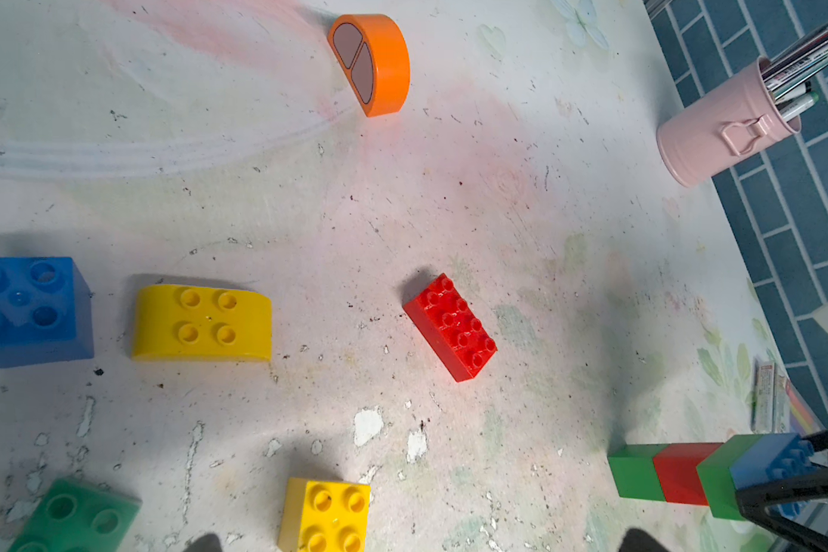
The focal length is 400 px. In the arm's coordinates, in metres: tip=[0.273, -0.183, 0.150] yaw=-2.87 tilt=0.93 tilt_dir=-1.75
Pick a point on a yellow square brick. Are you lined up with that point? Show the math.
Yellow square brick: pixel (326, 521)
Spot straight below the gripper: (304, 501)
Gap right in the image ~ 0.010 m
Gap up in the image ~ -0.008 m
Image right, in the arm's axes = (cos(yaw), sin(yaw)) = (cos(-2.87), sin(-2.87)) = (-0.963, -0.268)
Image up, in the arm's axes = (-sin(yaw), cos(yaw)) = (0.268, -0.963)
Move = gap right * image right + gap up * image up = 0.010 * (-0.963, -0.268) + (-0.008) * (0.268, -0.963) = (-0.012, 0.005) m
Goal = tip + move = (0.273, -0.183) + (-0.012, 0.005) = (0.261, -0.178) m
Length of the move = sqrt((-0.012)**2 + 0.005**2) = 0.013 m
Lined up (within 0.02 m)? 0.013 < 0.02, so yes
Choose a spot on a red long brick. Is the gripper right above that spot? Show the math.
Red long brick: pixel (450, 330)
Spot straight below the gripper: (304, 501)
Gap right in the image ~ 0.091 m
Gap up in the image ~ 0.091 m
Image right, in the arm's axes = (cos(yaw), sin(yaw)) = (cos(-2.87), sin(-2.87)) = (-0.963, -0.268)
Image up, in the arm's axes = (-sin(yaw), cos(yaw)) = (0.268, -0.963)
Move = gap right * image right + gap up * image up = 0.091 * (-0.963, -0.268) + 0.091 * (0.268, -0.963) = (-0.063, -0.112) m
Goal = tip + move = (0.273, -0.183) + (-0.063, -0.112) = (0.210, -0.295) m
Length of the move = sqrt((-0.063)**2 + (-0.112)**2) = 0.129 m
Lined up (within 0.02 m)? 0.129 >= 0.02, so no
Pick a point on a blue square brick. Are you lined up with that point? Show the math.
Blue square brick: pixel (22, 311)
Spot straight below the gripper: (304, 501)
Gap right in the image ~ -0.111 m
Gap up in the image ~ 0.065 m
Image right, in the arm's axes = (cos(yaw), sin(yaw)) = (cos(-2.87), sin(-2.87)) = (-0.963, -0.268)
Image up, in the arm's axes = (-sin(yaw), cos(yaw)) = (0.268, -0.963)
Move = gap right * image right + gap up * image up = -0.111 * (-0.963, -0.268) + 0.065 * (0.268, -0.963) = (0.124, -0.033) m
Goal = tip + move = (0.273, -0.183) + (0.124, -0.033) = (0.397, -0.216) m
Length of the move = sqrt(0.124**2 + (-0.033)**2) = 0.128 m
Lined up (within 0.02 m)? 0.128 >= 0.02, so no
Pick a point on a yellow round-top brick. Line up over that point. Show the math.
Yellow round-top brick: pixel (203, 323)
Spot straight below the gripper: (304, 501)
Gap right in the image ~ -0.051 m
Gap up in the image ~ 0.074 m
Image right, in the arm's axes = (cos(yaw), sin(yaw)) = (cos(-2.87), sin(-2.87)) = (-0.963, -0.268)
Image up, in the arm's axes = (-sin(yaw), cos(yaw)) = (0.268, -0.963)
Move = gap right * image right + gap up * image up = -0.051 * (-0.963, -0.268) + 0.074 * (0.268, -0.963) = (0.069, -0.058) m
Goal = tip + move = (0.273, -0.183) + (0.069, -0.058) = (0.342, -0.241) m
Length of the move = sqrt(0.069**2 + (-0.058)**2) = 0.090 m
Lined up to begin with (within 0.02 m)? 0.090 >= 0.02, so no
